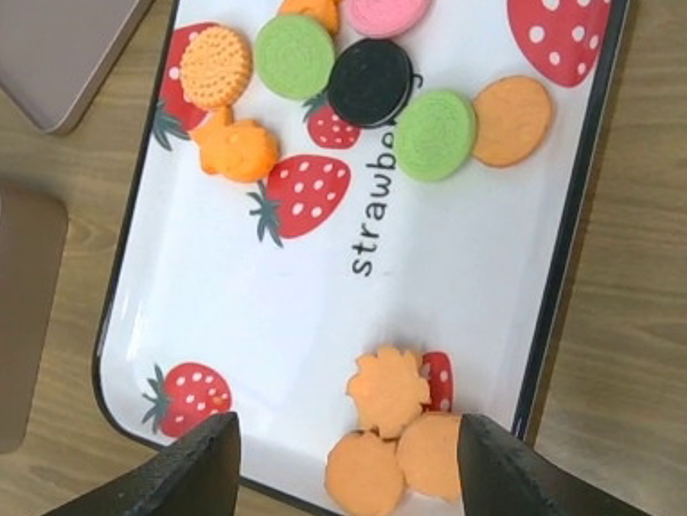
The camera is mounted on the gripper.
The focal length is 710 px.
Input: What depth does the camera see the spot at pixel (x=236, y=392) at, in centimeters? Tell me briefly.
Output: Roughly 38.9 cm.
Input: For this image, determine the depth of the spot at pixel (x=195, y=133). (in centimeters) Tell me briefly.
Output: About 42.0 cm from the camera.
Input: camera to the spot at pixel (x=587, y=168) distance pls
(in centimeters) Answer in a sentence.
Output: That's 30.6 cm.
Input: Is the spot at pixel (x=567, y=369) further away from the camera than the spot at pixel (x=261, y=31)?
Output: no
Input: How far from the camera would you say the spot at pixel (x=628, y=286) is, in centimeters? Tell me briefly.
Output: About 30.2 cm.
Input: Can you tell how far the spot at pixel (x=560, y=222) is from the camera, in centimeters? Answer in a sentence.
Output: I'd estimate 30.8 cm.
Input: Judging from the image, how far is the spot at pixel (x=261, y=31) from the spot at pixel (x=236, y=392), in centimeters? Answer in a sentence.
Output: My estimate is 19.5 cm.
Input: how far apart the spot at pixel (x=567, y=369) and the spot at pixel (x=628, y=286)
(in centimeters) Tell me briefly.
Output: Roughly 4.4 cm.
